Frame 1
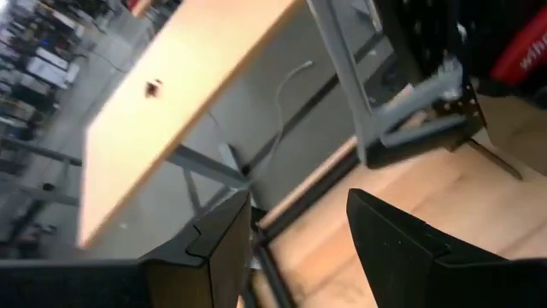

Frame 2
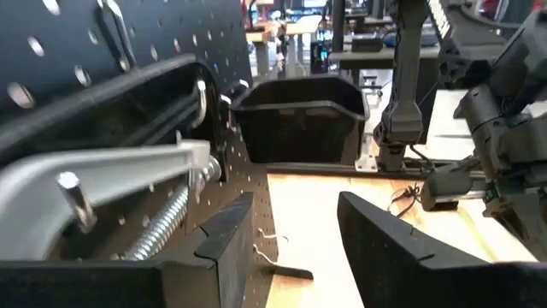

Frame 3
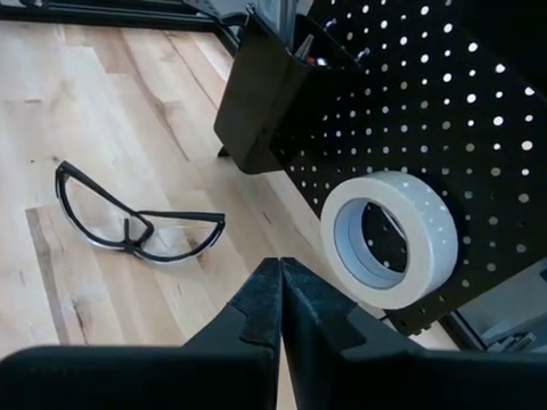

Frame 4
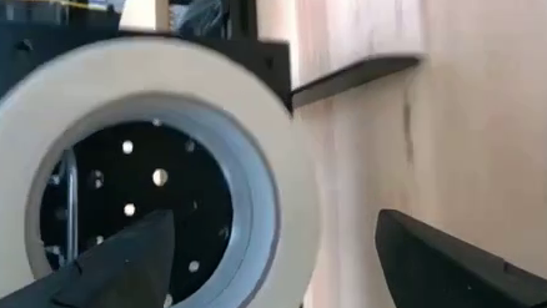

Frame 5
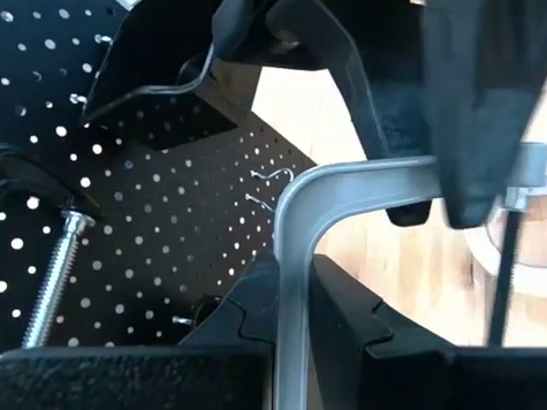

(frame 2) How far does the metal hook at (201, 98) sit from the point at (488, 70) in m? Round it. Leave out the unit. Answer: 0.3
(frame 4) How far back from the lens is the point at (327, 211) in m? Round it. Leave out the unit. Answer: 0.2
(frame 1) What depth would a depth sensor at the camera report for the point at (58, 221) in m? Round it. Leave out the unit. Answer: 3.2
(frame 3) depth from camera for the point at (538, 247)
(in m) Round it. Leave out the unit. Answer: 0.3
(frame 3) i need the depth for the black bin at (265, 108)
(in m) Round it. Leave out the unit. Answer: 0.3
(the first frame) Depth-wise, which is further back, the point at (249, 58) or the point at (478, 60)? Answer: point at (249, 58)
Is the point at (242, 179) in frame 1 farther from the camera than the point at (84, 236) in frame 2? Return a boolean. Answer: true
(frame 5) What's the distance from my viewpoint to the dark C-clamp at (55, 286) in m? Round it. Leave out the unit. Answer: 0.2
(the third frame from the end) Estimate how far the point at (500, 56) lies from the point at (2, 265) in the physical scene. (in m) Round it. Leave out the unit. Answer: 0.4
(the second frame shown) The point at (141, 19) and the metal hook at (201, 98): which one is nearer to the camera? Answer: point at (141, 19)
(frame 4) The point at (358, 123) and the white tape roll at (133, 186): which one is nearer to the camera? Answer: white tape roll at (133, 186)
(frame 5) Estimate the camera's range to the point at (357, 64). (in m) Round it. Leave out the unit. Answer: 0.1
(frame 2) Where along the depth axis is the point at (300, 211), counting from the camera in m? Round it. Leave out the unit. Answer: 0.6
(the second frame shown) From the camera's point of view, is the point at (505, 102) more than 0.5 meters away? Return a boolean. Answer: false
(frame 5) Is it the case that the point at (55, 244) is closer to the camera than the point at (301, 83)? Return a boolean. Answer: true
